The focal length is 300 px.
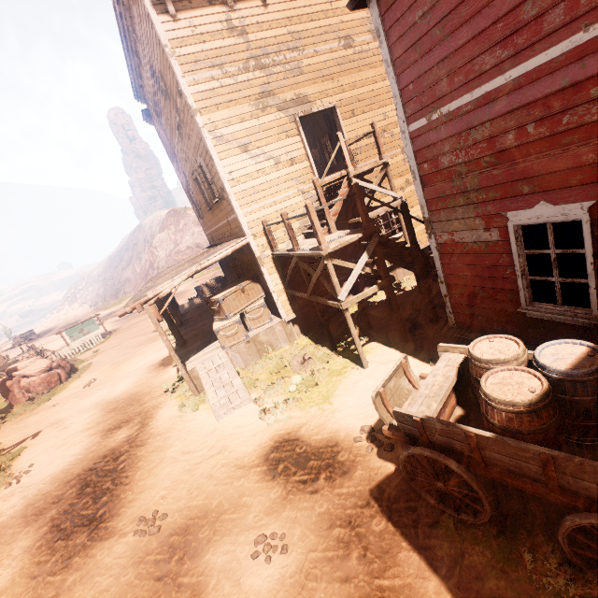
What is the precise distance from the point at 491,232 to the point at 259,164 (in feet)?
25.0

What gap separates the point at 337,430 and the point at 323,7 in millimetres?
13197

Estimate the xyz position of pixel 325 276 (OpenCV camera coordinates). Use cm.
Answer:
(99, -85, 1116)

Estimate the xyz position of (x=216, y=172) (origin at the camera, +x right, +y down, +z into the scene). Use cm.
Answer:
(-272, -417, 985)

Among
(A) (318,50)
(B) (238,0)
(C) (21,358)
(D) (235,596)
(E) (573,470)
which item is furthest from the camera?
(C) (21,358)

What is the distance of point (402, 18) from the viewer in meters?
4.45

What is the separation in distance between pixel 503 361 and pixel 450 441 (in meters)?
1.16

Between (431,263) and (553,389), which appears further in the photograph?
(431,263)

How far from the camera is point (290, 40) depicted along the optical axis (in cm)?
980

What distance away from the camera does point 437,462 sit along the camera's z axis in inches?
160

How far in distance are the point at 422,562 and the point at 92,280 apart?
8518cm

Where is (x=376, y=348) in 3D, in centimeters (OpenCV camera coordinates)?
(226, 144, 875)

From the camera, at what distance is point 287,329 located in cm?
1112

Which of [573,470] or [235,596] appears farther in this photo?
[235,596]

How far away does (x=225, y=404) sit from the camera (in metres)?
8.70

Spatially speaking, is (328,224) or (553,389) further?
(328,224)

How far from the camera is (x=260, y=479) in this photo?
5.93m

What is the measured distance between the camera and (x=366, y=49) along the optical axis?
35.8 feet

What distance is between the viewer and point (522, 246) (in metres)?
4.46

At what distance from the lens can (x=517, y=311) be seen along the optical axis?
4961mm

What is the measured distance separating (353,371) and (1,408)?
22.7 meters

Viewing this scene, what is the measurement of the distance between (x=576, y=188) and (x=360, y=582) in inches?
219

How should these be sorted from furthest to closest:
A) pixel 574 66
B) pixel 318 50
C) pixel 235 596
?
pixel 318 50
pixel 235 596
pixel 574 66
